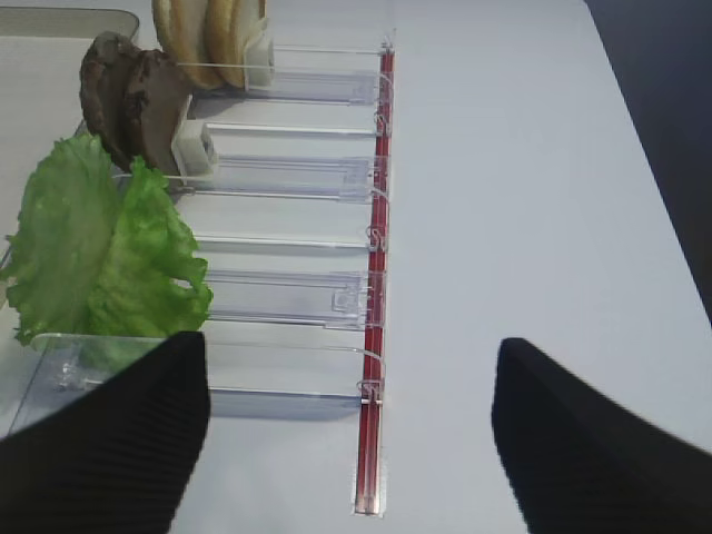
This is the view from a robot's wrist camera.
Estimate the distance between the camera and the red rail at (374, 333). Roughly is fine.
33 centimeters
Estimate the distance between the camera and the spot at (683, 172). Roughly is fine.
66 centimeters
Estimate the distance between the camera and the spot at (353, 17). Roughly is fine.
54 centimeters
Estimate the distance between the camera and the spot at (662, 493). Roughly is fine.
6 centimeters
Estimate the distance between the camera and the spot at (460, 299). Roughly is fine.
34 centimeters
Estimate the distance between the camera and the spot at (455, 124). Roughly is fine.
45 centimeters
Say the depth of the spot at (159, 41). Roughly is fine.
40 centimeters
